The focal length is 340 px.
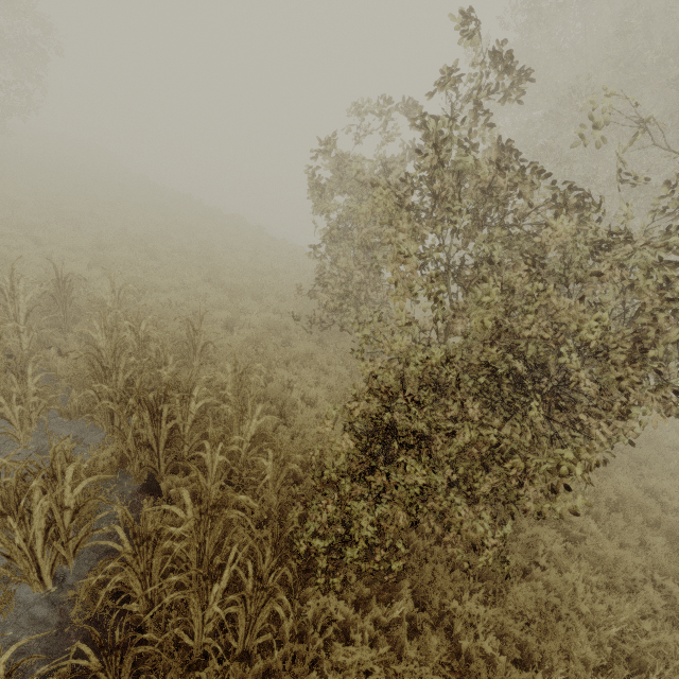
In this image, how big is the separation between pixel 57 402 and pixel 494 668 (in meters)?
7.08

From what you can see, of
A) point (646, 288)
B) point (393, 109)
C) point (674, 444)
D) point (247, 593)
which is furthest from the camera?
point (674, 444)

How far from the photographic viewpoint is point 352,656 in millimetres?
3457

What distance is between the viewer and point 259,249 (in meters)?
16.5

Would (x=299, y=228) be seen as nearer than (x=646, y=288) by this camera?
No

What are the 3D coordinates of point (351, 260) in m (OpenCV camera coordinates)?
(0.27, -1.75, 7.53)

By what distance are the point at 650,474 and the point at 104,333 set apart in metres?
11.6

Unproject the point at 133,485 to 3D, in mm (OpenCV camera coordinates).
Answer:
(-2999, 2120, 4934)

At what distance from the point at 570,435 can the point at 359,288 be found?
5.64 metres

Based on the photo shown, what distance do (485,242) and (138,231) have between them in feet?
45.1

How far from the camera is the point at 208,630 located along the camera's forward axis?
338cm

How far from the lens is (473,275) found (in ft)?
14.7

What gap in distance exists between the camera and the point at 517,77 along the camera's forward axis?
4.47m

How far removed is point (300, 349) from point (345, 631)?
569cm

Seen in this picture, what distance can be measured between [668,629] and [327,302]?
7512 millimetres

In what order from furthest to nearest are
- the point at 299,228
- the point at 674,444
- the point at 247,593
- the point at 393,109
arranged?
1. the point at 299,228
2. the point at 674,444
3. the point at 393,109
4. the point at 247,593

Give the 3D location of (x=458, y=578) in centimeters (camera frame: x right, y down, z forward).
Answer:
(160, 320, 454)

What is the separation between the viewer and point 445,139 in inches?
134

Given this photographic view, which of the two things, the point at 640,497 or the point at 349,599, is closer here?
the point at 349,599
